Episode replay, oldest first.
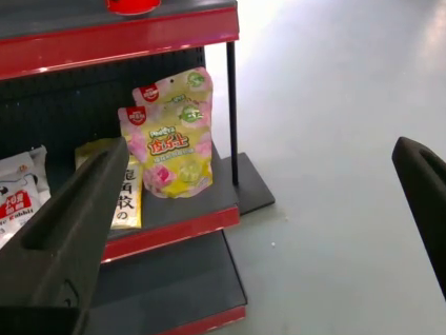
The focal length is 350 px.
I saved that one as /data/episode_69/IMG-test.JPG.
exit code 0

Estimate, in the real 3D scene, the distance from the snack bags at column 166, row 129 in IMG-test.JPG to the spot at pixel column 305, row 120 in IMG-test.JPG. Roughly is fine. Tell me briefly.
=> Close to 4 feet.
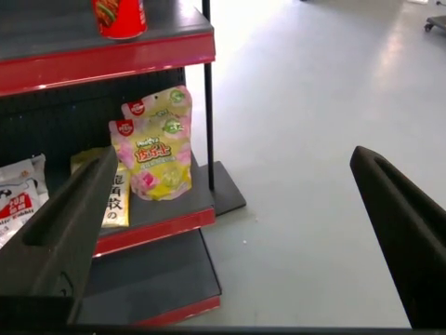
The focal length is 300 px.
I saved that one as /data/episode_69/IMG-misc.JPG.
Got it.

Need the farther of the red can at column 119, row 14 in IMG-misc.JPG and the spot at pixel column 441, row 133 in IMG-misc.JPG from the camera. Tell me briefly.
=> The spot at pixel column 441, row 133 in IMG-misc.JPG.
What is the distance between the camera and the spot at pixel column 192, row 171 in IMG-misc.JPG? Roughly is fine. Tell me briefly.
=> The spot at pixel column 192, row 171 in IMG-misc.JPG sits about 3 feet away.
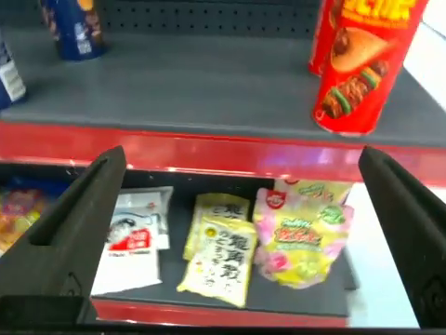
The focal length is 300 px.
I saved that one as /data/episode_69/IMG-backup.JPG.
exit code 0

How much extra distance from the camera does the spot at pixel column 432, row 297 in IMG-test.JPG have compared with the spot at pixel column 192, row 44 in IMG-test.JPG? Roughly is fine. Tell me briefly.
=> The gap is 2 feet.
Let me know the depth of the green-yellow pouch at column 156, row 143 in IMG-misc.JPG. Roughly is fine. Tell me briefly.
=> 2 feet or so.
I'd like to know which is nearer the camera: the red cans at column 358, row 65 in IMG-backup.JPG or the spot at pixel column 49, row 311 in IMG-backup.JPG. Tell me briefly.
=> The spot at pixel column 49, row 311 in IMG-backup.JPG is in front.
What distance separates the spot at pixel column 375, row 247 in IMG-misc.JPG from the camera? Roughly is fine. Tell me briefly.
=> 4 feet from the camera.
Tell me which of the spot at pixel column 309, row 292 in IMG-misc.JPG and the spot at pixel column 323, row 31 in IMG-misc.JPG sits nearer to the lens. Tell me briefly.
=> That's the spot at pixel column 309, row 292 in IMG-misc.JPG.
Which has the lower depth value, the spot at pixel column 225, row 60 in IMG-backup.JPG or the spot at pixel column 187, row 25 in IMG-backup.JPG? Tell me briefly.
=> The closer one is the spot at pixel column 225, row 60 in IMG-backup.JPG.
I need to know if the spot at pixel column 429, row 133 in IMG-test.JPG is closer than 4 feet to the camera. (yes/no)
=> no
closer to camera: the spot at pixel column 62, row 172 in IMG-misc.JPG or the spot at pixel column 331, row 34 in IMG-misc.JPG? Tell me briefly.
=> I'd say the spot at pixel column 62, row 172 in IMG-misc.JPG.
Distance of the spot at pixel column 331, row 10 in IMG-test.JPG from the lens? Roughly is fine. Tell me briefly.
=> Close to 9 feet.
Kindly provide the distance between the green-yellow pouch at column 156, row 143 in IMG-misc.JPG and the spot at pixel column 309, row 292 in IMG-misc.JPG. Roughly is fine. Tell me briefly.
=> Around 3 feet.
